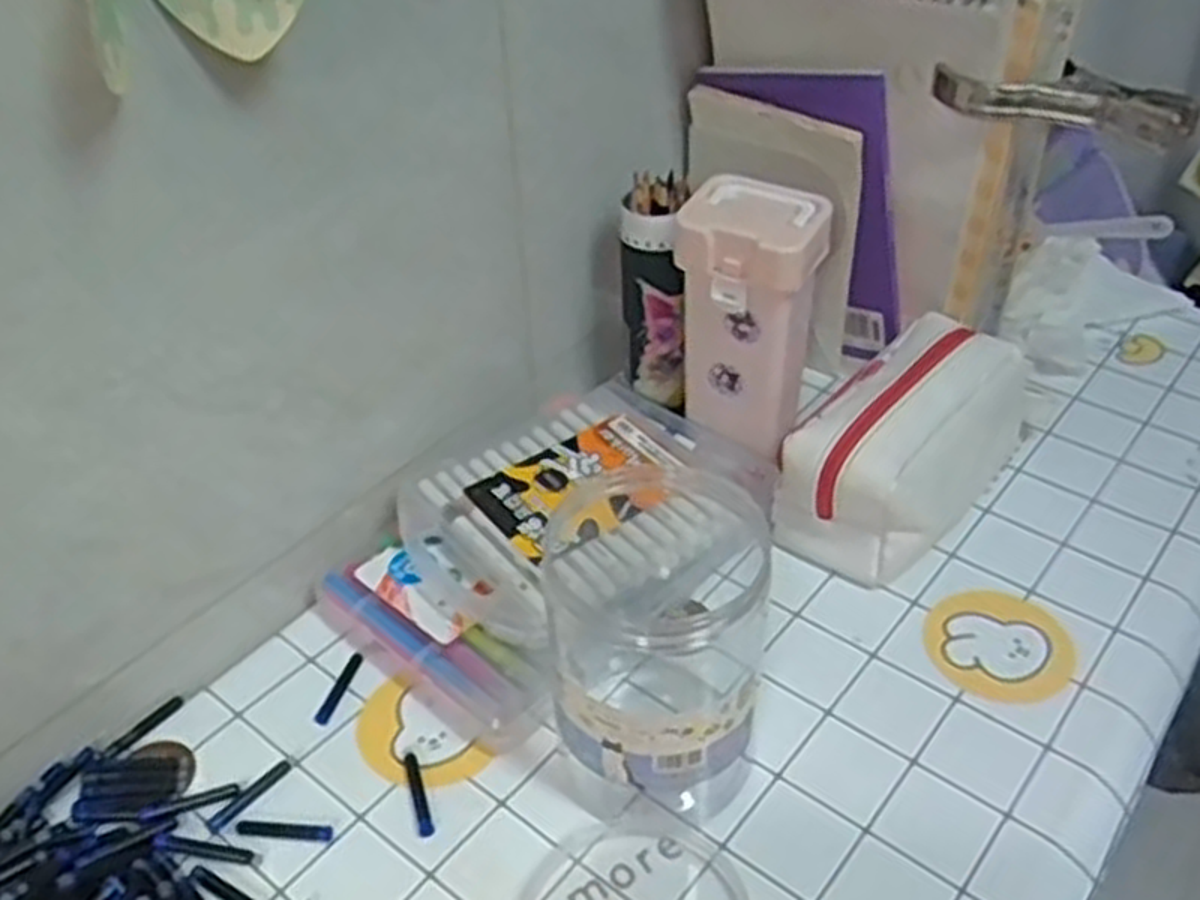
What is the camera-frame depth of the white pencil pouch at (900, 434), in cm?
67.6
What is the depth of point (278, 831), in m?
0.52
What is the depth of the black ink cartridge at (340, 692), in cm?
58.7
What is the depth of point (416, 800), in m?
0.53
